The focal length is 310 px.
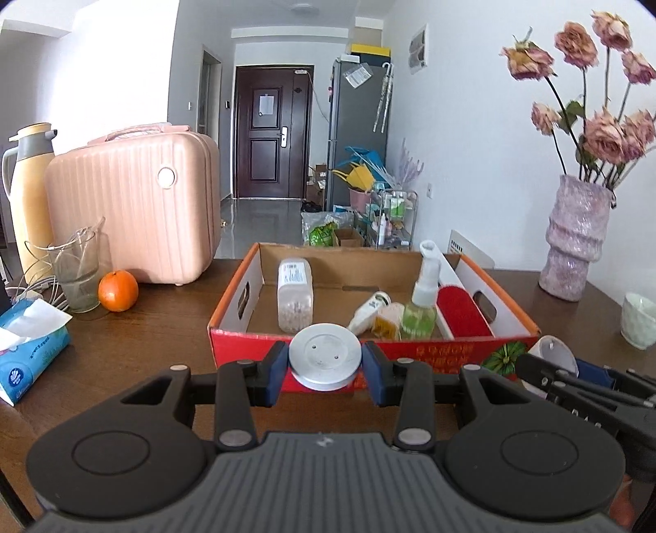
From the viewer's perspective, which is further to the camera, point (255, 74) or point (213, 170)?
point (255, 74)

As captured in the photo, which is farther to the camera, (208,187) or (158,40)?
(158,40)

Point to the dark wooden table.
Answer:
(164,328)

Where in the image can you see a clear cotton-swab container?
(295,293)

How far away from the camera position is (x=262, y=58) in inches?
141.62

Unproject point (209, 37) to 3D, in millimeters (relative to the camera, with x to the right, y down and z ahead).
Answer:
(-1321, -2671, 2514)

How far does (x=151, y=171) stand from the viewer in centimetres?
35.0

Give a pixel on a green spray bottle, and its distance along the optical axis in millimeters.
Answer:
[422,304], 258 millimeters

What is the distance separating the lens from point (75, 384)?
9.07 inches

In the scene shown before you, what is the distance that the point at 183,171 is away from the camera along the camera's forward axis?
0.362 metres

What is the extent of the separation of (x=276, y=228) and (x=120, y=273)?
301.6 centimetres

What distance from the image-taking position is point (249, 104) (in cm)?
394.3

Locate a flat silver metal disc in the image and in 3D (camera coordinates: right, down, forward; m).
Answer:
(325, 356), at (0.000, 0.039, 0.141)

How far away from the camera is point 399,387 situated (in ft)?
0.316

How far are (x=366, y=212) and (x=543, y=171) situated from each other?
65.52 inches

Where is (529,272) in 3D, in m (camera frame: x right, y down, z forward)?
(0.467, -0.002, 0.592)

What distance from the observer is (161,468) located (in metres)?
0.044

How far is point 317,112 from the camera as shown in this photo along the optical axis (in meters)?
4.064

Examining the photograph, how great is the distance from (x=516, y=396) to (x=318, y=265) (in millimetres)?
392

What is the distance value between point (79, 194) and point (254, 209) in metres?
3.769

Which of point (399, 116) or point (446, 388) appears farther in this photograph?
point (399, 116)

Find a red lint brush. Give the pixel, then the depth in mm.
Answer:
(461, 308), 337 mm

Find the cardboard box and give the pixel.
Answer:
(254, 349)
